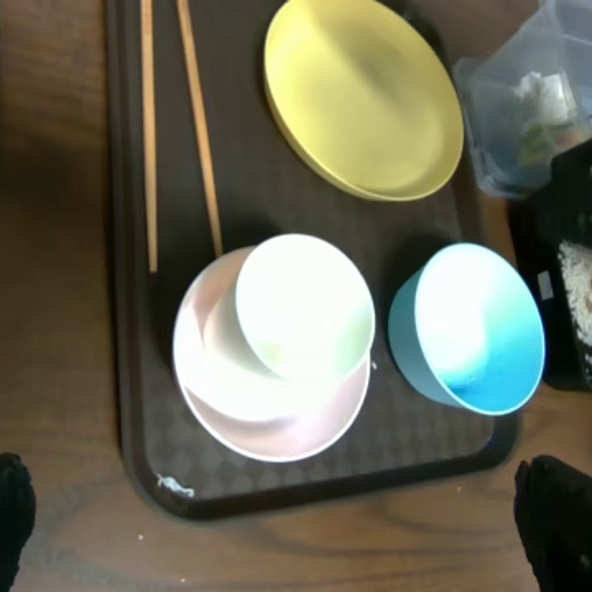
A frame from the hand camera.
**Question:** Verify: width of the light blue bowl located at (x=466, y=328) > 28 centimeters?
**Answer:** no

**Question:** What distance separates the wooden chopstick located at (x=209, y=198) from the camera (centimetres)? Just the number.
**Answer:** 35.0

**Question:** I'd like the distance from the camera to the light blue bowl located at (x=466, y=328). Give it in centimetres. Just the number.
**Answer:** 41.2

